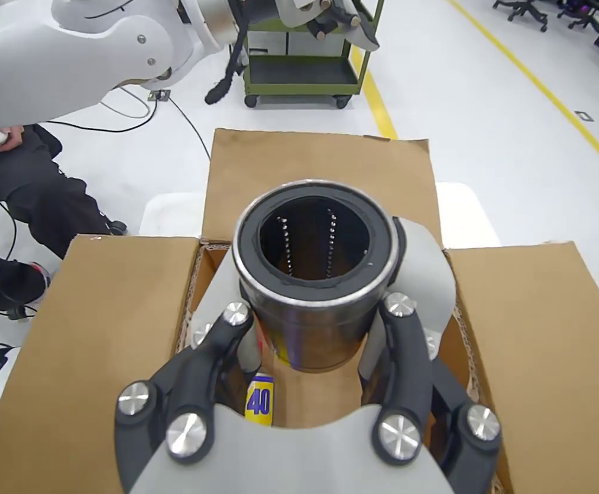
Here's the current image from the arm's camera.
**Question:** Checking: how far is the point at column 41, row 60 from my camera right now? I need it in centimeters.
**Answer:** 21.1

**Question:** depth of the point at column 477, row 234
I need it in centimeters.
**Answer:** 47.0

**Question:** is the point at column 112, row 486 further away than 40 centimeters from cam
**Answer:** no

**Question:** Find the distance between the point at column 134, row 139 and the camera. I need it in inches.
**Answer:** 57.4

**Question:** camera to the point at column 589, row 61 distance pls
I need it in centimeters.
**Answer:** 247.0

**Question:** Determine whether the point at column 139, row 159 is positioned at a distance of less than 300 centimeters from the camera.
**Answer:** yes

